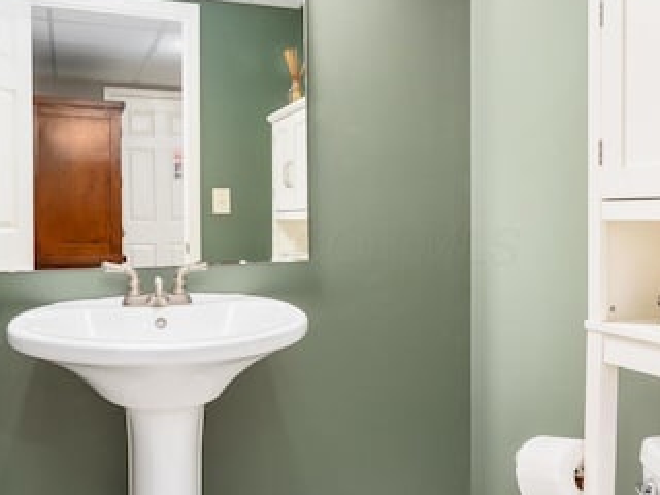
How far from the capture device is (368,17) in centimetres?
236

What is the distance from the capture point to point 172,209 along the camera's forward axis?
2.16 metres

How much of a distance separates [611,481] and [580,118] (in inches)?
35.4

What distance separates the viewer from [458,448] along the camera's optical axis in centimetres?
248

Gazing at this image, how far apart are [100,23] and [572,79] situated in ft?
4.02

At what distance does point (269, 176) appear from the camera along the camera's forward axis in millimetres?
2237

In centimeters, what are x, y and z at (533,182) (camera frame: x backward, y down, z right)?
(-215, -18, 56)

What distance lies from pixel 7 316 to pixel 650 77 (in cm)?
159

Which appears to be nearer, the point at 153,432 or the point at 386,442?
the point at 153,432

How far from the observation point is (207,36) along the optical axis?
7.21 ft

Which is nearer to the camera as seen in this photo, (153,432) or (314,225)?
(153,432)

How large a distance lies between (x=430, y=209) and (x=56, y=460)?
125 centimetres

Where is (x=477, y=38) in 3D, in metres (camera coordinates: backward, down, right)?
(-2.43, -0.65, 0.46)

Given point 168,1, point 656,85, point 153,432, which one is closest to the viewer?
point 656,85

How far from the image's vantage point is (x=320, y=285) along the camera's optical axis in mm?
2317

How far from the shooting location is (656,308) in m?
1.57

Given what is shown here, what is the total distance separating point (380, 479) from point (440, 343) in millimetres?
451

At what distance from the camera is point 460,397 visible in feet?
8.12

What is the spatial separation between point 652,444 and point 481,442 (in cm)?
106

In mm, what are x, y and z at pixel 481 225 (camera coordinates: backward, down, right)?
(-2427, -67, 473)

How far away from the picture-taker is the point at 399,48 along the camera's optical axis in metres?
2.39

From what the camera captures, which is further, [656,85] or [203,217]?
[203,217]

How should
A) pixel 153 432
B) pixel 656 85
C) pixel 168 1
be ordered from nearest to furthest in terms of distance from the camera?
pixel 656 85 < pixel 153 432 < pixel 168 1
